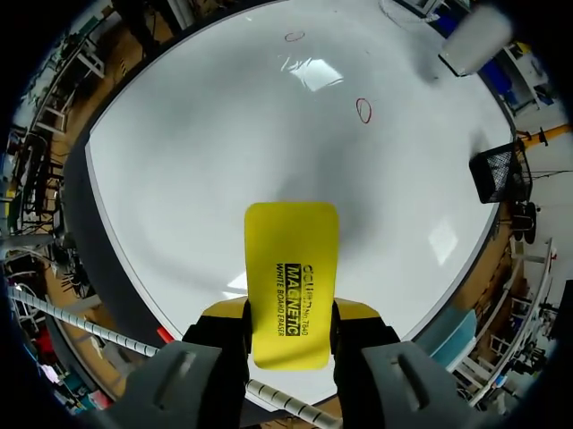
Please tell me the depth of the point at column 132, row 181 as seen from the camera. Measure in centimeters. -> About 16.8 centimeters.
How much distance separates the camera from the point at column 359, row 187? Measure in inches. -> About 7.0 inches.
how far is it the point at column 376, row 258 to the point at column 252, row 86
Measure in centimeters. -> About 23.5 centimeters.
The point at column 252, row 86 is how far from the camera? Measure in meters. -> About 0.176 meters.
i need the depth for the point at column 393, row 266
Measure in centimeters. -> About 17.7 centimeters.
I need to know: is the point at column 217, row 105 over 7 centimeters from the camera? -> Yes.
